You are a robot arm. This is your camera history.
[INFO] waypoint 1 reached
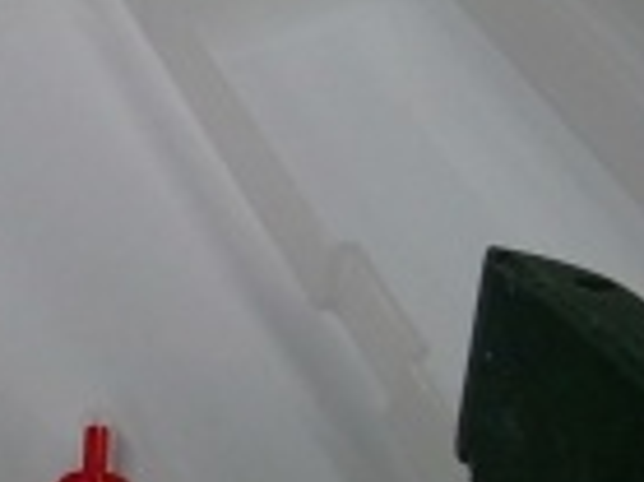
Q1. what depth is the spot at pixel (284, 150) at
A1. 21 cm, roughly.

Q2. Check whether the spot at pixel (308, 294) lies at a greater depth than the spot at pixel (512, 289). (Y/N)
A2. Y

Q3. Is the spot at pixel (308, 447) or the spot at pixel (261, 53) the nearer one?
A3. I'd say the spot at pixel (308, 447).

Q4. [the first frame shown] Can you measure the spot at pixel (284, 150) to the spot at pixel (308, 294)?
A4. That's roughly 3 cm.

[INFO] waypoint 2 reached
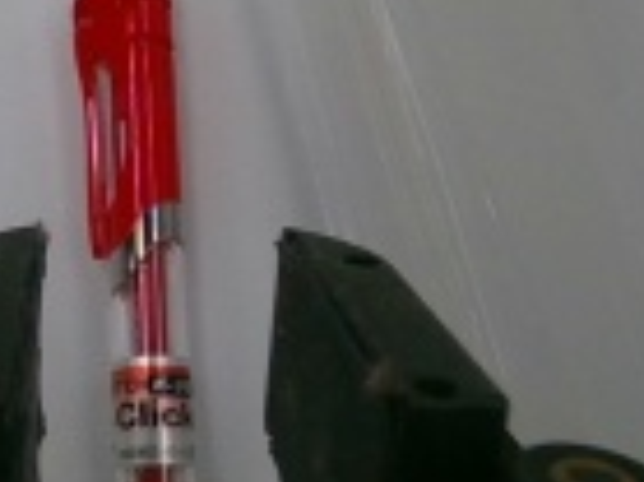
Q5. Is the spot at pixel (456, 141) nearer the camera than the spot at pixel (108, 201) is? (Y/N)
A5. N

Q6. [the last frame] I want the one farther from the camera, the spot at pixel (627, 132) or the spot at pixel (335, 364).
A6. The spot at pixel (627, 132) is further.

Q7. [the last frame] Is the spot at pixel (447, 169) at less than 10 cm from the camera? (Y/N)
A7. N

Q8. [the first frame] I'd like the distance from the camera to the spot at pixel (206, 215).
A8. Roughly 19 cm.

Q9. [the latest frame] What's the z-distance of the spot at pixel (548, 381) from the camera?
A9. About 17 cm.

